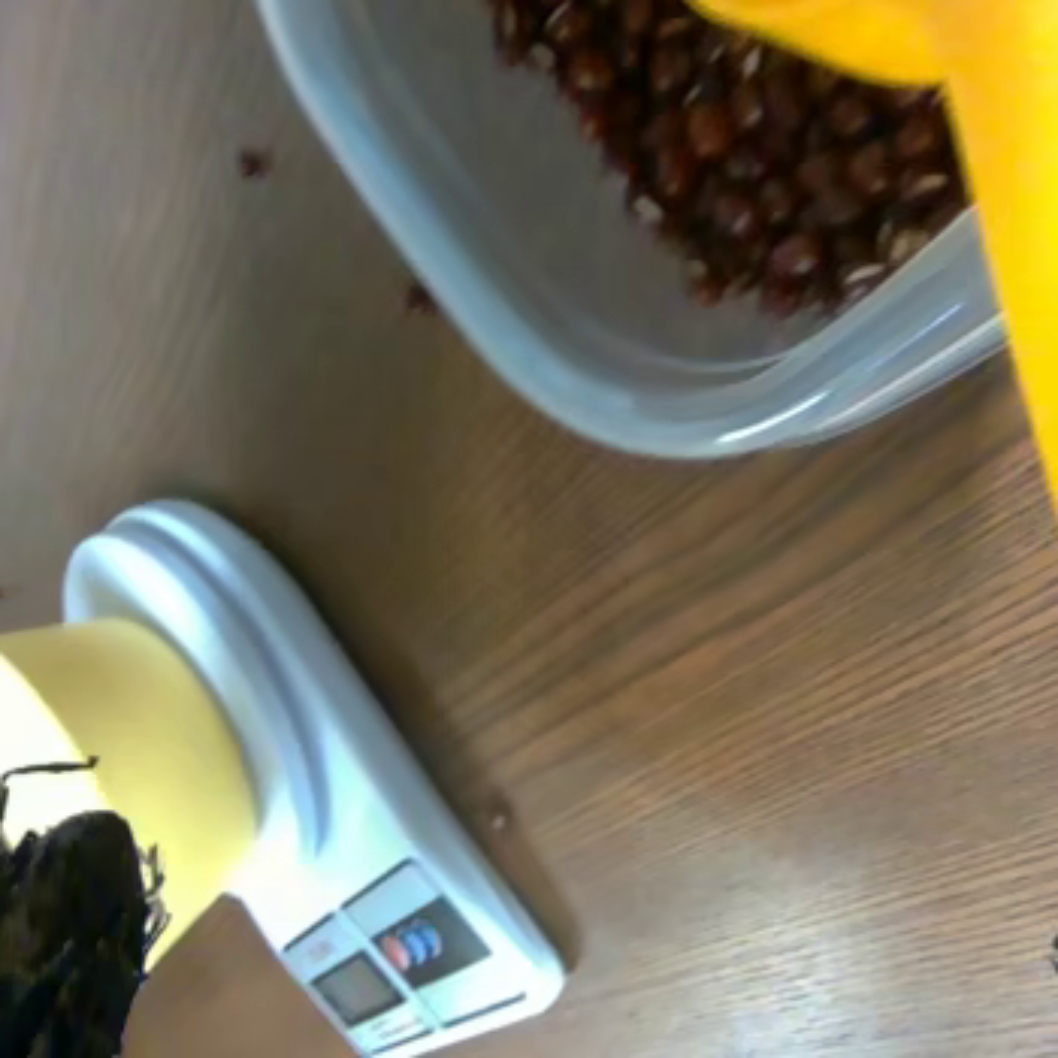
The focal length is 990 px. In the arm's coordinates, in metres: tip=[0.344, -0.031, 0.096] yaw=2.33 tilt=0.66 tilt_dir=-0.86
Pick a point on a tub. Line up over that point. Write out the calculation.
Tub: pixel (572, 346)
Where the gripper would land: (992, 524)
Gap right in the image ≈ -0.036 m
Gap up in the image ≈ 0.039 m
Image right, in the arm's axes = (cos(yaw), sin(yaw)) = (cos(2.33), sin(2.33)) = (-0.688, 0.725)
Image up, in the arm's axes = (-sin(yaw), cos(yaw)) = (-0.725, -0.688)
Move = gap right · image right + gap up · image up = -0.036 · (-0.688, 0.725) + 0.039 · (-0.725, -0.688) = (-0.004, -0.053) m
Target = tip + move = (0.344, -0.031) + (-0.004, -0.053) = (0.340, -0.084) m
Length of the move = √((-0.004)² + (-0.053)²) = 0.053 m
Lined up to begin with (within 0.02 m)? 0.053 ≥ 0.02, so no
